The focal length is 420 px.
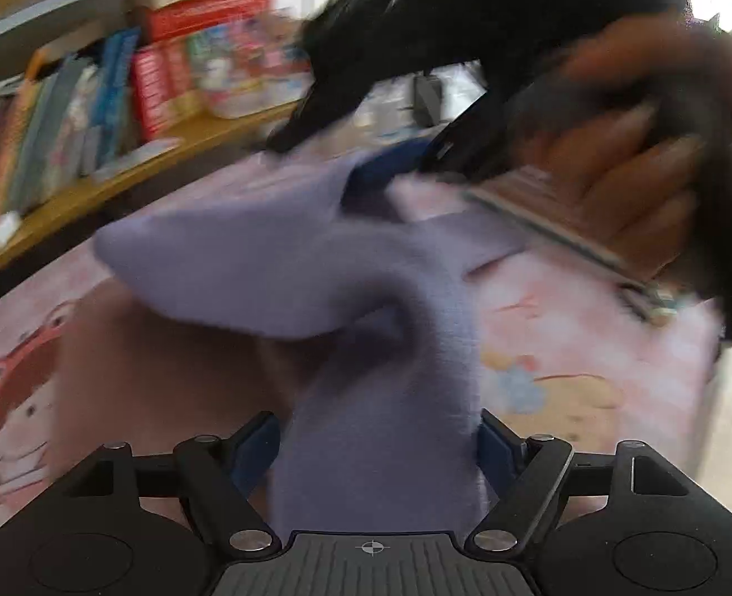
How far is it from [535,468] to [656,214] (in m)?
0.081

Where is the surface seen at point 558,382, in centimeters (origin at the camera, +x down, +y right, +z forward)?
(5.7, 13.4, 26.3)

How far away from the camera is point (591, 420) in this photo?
0.238 m

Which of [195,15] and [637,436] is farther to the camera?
[195,15]

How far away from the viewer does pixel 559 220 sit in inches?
14.45

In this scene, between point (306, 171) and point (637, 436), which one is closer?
point (637, 436)

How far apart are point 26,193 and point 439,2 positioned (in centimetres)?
55.4

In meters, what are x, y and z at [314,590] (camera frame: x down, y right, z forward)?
(0.040, -0.007, 0.047)

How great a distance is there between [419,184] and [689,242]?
1.290ft

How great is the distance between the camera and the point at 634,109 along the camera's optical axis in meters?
0.095

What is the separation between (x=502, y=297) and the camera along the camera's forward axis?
0.326 m

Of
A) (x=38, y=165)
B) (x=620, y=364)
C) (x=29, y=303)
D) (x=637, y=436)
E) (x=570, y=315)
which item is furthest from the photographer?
(x=38, y=165)

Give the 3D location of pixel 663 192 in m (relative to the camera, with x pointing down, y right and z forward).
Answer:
(-0.031, 0.084, 0.094)

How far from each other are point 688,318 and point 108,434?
48.3cm

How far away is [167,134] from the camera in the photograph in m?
0.538

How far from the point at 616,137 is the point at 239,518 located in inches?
5.20

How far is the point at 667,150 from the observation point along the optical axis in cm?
9.0

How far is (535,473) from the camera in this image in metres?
0.077

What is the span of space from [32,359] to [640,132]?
43.9 centimetres

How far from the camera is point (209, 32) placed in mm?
511

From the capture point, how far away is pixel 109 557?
0.047m

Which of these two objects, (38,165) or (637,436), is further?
(38,165)

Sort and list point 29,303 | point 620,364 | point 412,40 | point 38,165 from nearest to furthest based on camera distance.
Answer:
point 412,40
point 620,364
point 29,303
point 38,165
